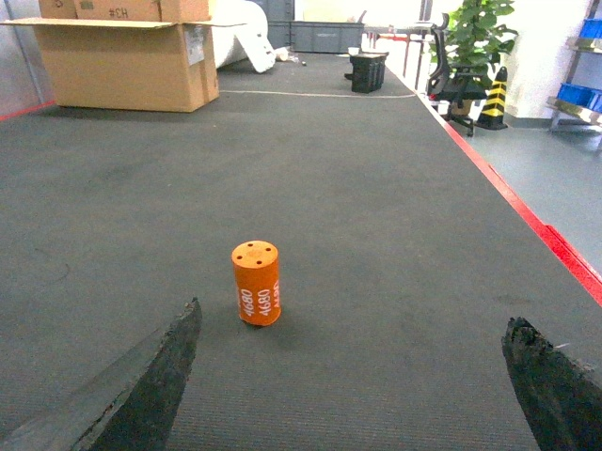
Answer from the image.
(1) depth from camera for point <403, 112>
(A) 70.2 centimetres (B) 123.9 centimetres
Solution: B
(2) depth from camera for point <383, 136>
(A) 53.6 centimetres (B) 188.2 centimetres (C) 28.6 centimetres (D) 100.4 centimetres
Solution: D
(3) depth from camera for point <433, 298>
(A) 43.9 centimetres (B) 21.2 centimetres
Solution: A
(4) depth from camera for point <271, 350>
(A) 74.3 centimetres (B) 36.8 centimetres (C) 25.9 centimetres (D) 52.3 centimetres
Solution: B
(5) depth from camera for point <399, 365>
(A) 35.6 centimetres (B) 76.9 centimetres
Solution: A
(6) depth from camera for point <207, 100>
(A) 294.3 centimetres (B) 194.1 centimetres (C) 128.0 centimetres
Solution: C
